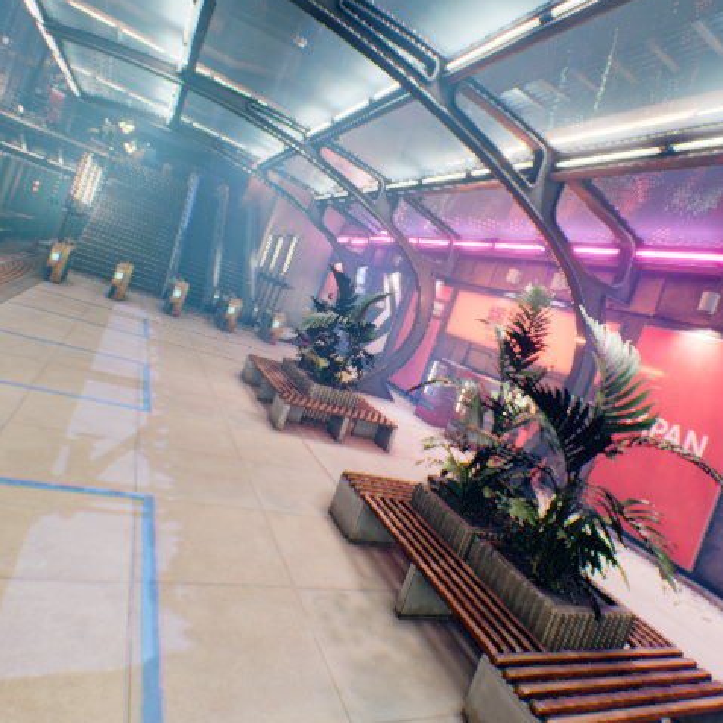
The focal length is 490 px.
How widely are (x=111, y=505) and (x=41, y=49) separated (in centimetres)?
4201

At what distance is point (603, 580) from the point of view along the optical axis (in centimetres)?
787

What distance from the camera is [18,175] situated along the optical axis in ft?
150

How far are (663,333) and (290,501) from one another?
8694 millimetres

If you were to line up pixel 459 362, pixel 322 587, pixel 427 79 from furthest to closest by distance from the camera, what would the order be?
pixel 459 362 → pixel 427 79 → pixel 322 587

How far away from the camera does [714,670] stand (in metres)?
6.25

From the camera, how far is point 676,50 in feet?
52.9

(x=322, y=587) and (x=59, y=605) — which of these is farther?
(x=322, y=587)

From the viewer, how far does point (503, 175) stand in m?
8.50

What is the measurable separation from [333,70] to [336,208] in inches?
499

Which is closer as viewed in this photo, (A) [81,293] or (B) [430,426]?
(B) [430,426]

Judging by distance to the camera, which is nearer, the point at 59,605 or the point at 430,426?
the point at 59,605

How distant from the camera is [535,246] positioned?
42.8 feet

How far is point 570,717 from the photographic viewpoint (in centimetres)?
356

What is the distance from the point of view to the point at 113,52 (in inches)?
458

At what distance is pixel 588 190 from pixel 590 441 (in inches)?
262

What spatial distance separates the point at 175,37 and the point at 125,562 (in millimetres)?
29507

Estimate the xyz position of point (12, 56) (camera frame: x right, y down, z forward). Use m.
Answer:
(-24.01, -21.18, 33.30)

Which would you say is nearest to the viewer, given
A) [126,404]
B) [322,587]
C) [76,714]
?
[76,714]

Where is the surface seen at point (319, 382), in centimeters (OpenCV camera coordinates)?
(-92, 41, 1122)

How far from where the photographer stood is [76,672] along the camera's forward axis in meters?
3.43

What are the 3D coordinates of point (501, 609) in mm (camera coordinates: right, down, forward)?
(1338, 2310, 4717)

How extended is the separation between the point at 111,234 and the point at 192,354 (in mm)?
14345
